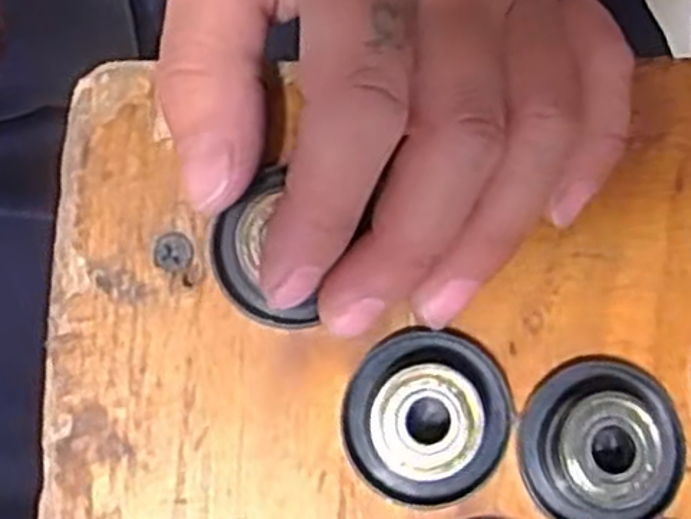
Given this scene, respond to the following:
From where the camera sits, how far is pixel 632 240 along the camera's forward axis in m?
0.197

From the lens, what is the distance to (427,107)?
168 millimetres

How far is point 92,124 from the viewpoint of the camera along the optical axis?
20.8cm

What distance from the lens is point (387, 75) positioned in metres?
0.163

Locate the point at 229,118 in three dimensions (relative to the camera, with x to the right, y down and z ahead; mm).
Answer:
(-22, -28, 190)

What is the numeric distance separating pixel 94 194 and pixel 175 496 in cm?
6.3

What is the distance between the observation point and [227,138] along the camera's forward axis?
0.190 metres

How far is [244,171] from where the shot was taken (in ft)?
0.626

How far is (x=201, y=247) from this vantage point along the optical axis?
203mm

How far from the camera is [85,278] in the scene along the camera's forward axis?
20.2cm

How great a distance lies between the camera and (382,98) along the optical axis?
16.3cm

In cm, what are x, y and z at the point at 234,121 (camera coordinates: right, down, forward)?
(-2.1, -2.7, 19.0)

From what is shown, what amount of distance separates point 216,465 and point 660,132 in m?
0.115

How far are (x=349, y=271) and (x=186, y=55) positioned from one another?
0.055 m

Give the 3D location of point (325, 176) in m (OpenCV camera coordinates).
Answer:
(-0.003, -0.015, 0.168)
